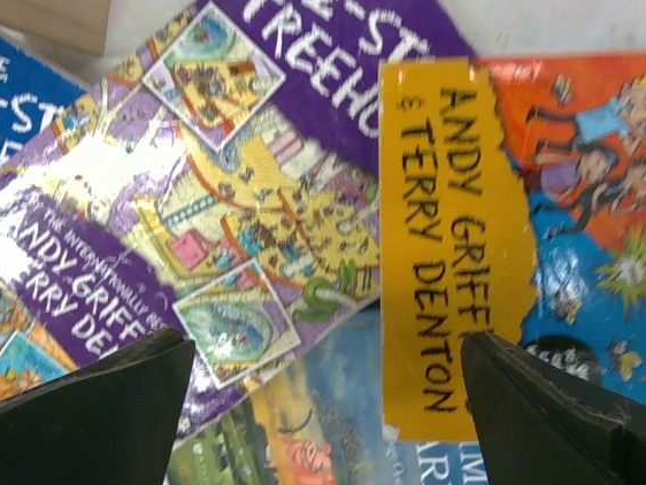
After a vertical flip of this frame, where would the purple book appear: right or left?
Left
To move the purple book toward the frame edge it is already nearest, should the wrist yaw right or left?
Right
